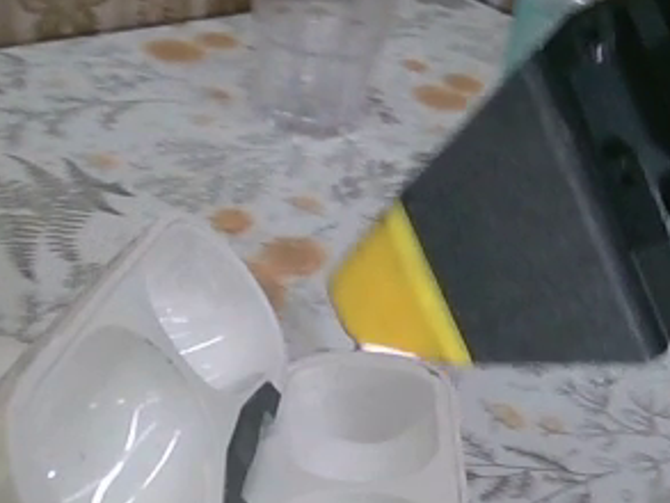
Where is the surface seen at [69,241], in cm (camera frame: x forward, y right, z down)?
(40.3, -11.9, -0.4)

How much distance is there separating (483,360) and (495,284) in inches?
0.58

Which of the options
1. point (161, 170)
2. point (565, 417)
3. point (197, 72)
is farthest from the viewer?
point (197, 72)

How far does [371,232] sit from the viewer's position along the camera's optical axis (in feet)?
0.58

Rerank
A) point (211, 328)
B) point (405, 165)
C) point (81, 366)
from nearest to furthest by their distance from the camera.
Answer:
1. point (81, 366)
2. point (211, 328)
3. point (405, 165)

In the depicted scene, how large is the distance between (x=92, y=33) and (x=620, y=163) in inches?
20.90

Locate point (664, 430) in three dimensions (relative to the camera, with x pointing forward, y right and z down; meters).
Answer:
(0.363, 0.136, 0.074)

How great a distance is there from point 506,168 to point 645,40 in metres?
0.03

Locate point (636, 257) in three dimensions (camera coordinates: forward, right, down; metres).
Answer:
(0.162, 0.055, 0.001)

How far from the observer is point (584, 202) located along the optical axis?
16.0 cm

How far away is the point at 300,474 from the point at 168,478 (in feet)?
0.05

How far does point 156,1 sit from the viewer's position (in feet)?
2.14

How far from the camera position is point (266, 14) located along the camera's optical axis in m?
0.51

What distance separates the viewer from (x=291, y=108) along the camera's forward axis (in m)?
0.53

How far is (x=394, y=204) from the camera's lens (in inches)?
6.73

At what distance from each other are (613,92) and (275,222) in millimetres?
296

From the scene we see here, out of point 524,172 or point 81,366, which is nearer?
point 81,366

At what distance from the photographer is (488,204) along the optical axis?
0.541 ft

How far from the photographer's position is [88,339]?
0.07 meters

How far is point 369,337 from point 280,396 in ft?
0.32

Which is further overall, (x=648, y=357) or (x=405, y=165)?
(x=405, y=165)

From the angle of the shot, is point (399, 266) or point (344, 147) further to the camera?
point (344, 147)

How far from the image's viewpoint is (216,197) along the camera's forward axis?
0.46m
